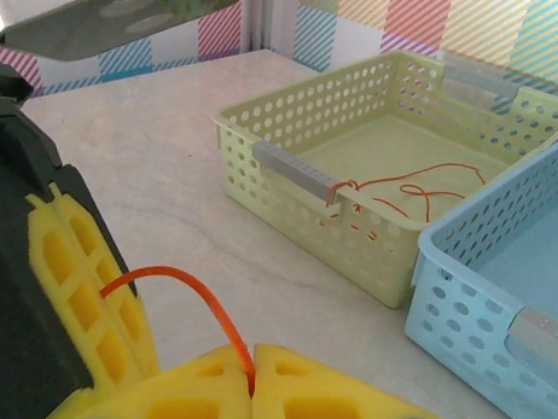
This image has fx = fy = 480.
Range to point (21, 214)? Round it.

9cm

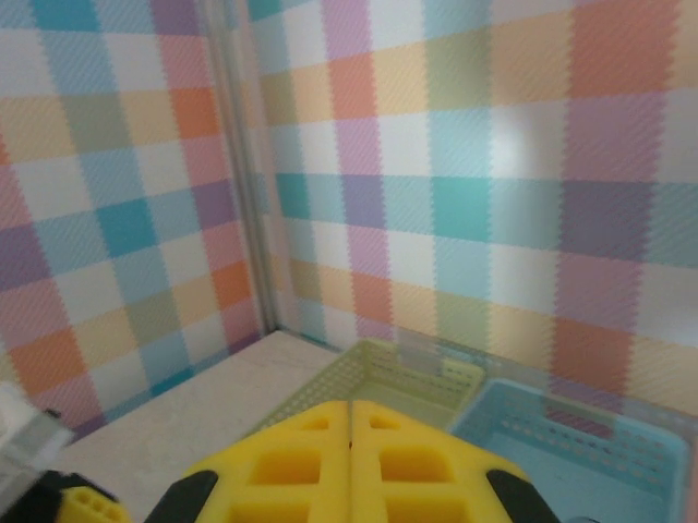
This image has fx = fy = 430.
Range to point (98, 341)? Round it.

73cm

